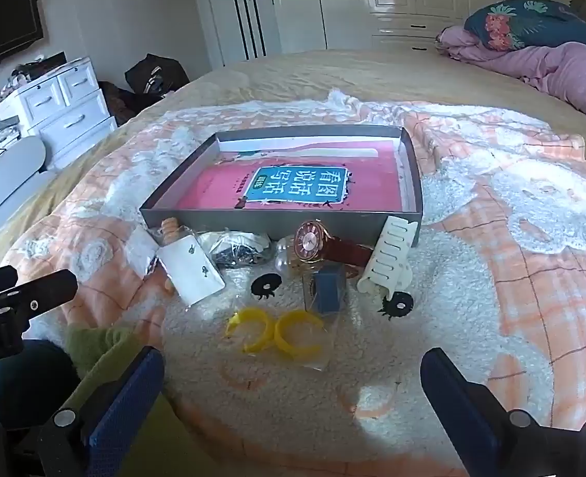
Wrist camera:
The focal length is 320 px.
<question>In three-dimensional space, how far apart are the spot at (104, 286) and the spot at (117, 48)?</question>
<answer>Approximately 2.435 m.</answer>
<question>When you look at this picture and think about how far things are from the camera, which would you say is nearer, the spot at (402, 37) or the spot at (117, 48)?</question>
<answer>The spot at (117, 48).</answer>
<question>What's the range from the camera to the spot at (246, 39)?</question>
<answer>Approximately 2.970 m.</answer>
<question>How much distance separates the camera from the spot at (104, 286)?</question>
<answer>Approximately 0.289 m.</answer>
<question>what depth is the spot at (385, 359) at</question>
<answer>Approximately 0.201 m.</answer>
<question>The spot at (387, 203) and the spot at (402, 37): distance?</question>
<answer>Approximately 2.607 m.</answer>
